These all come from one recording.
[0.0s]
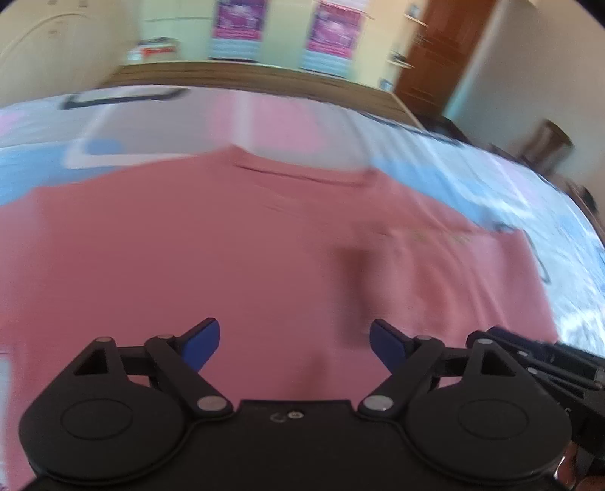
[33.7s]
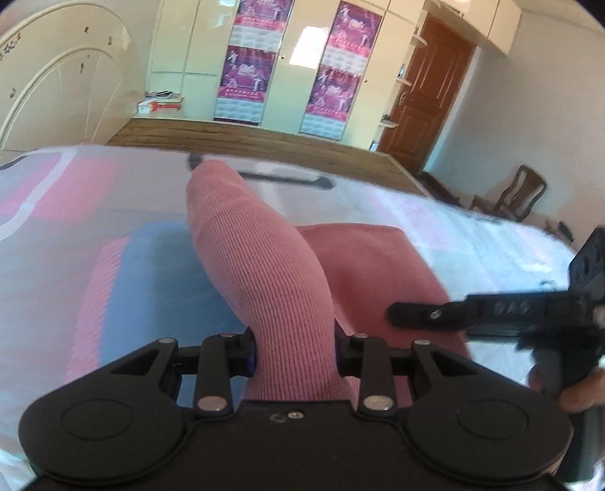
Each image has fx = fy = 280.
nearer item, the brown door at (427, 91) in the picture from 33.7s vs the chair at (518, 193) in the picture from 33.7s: The chair
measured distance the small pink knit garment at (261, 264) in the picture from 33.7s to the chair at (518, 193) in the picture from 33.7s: 3081 millimeters
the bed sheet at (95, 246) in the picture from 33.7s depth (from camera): 249 millimeters
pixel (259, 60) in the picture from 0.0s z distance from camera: 1900 millimeters
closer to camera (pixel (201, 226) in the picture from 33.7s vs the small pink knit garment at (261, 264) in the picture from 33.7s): The small pink knit garment at (261, 264) in the picture from 33.7s
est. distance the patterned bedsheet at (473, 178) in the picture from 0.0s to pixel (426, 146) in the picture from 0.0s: 104 millimeters
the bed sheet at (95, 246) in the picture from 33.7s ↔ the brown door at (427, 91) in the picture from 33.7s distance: 3620 millimeters
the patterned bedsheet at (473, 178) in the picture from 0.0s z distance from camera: 423 millimeters
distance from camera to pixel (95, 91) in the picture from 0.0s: 363 millimeters
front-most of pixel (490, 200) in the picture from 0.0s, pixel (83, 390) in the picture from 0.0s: Pixel (83, 390) in the picture from 0.0s
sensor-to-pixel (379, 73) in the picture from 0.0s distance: 2074 millimeters
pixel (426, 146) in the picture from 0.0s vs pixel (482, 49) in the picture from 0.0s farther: Pixel (482, 49) in the picture from 0.0s
